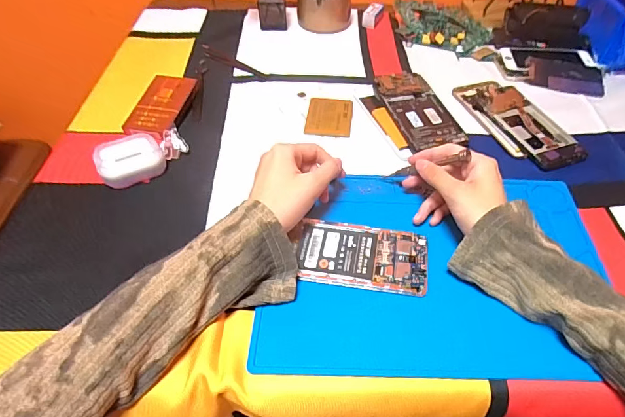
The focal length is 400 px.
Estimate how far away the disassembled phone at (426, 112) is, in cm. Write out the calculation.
Edge pixels: (375, 79), (467, 145)
True span across the line of sight ≈ 14.4 cm
Apparent span = sqrt((467 - 375)^2 + (145 - 79)^2) = 113 px
Depth = focal length * true span / apparent span = 400 * 14.4 / 113 = 51.0 cm
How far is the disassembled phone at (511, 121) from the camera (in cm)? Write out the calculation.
Edge pixels: (470, 84), (565, 166)
True span across the line of sight ≈ 16.0 cm
Apparent span = sqrt((565 - 470)^2 + (166 - 84)^2) = 125 px
Depth = focal length * true span / apparent span = 400 * 16.0 / 125 = 51.2 cm
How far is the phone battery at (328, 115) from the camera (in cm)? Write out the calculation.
Edge pixels: (306, 117), (352, 117)
True span across the line of sight ≈ 5.8 cm
Apparent span = 352 - 306 = 46 px
Depth = focal length * true span / apparent span = 400 * 5.8 / 46 = 50.4 cm
